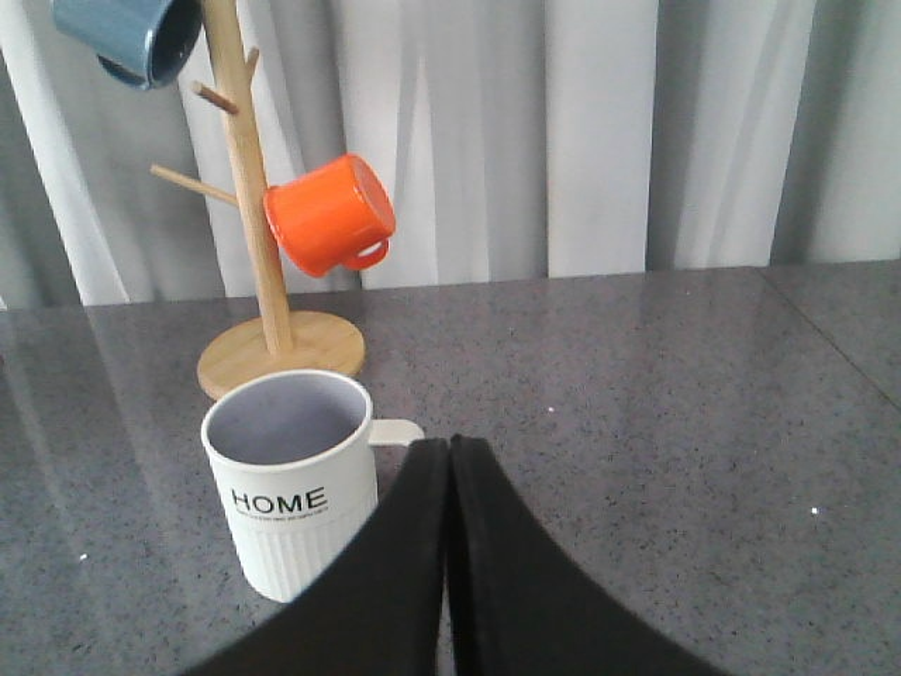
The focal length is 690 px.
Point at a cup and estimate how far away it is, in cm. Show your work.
Location: (289, 493)
Edge pixels: (232, 539), (353, 380)
Apparent span = sqrt((353 - 232)**2 + (539 - 380)**2) = 200 px
True span ~ 10.0 cm
Distance from the camera = focal length * true span / apparent span = 690 * 10.0 / 200 = 34.5 cm
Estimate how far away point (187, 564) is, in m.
0.392
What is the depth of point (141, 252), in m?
0.667
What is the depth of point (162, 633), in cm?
35.5
